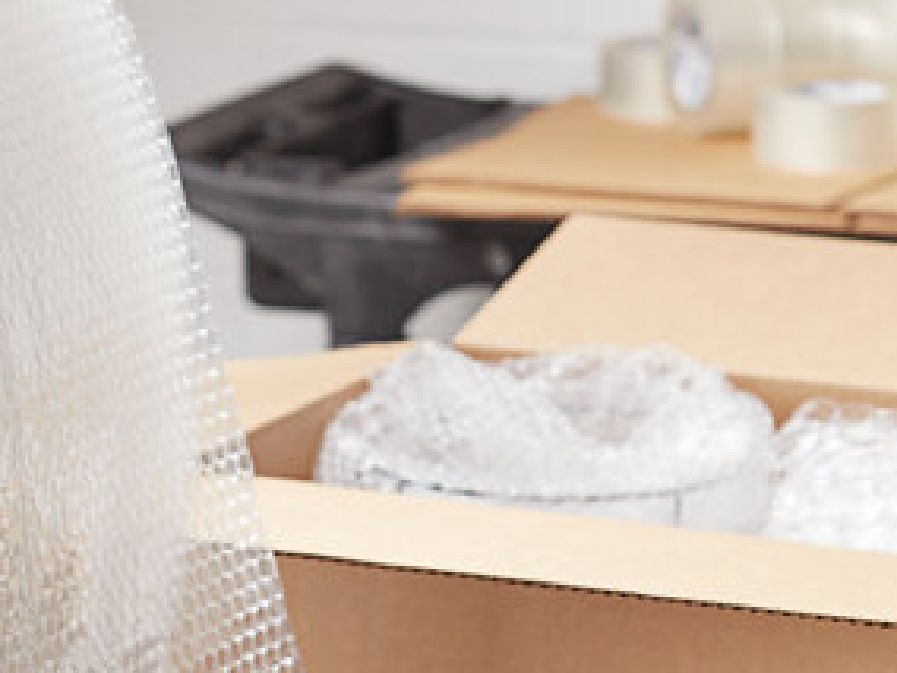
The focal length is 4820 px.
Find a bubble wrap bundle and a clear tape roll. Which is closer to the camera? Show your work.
Bubble wrap bundle: at (560, 434), depth ≈ 262.4 cm
Clear tape roll: at (832, 127), depth ≈ 375.9 cm
Comparison: 262.4 < 375.9
Closer: bubble wrap bundle
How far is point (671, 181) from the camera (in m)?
3.79
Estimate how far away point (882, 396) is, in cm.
260.1
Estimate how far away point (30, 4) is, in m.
2.26
